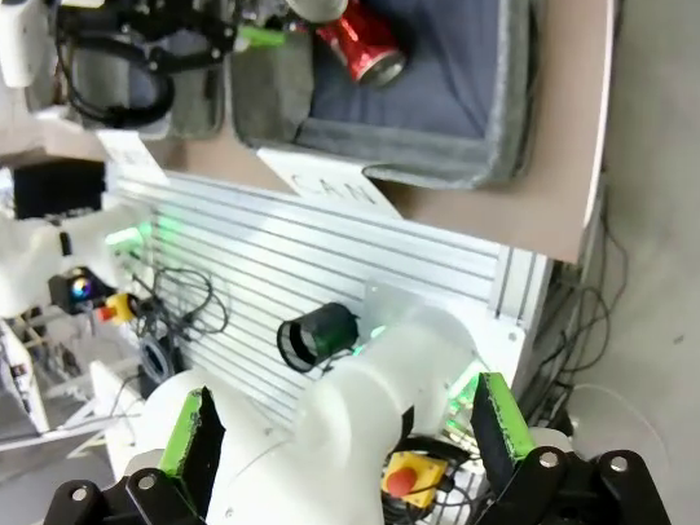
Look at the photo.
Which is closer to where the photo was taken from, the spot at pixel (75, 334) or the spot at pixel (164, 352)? spot at pixel (164, 352)
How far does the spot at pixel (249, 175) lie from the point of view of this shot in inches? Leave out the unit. 23.4
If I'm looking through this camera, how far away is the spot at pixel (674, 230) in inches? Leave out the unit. 40.8
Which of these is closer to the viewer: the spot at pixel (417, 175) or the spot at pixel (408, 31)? spot at pixel (417, 175)
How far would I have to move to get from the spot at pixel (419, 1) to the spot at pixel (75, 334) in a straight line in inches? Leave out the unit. 136.1
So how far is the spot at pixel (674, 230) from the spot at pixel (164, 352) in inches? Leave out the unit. 51.9
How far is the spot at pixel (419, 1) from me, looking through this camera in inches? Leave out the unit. 15.7
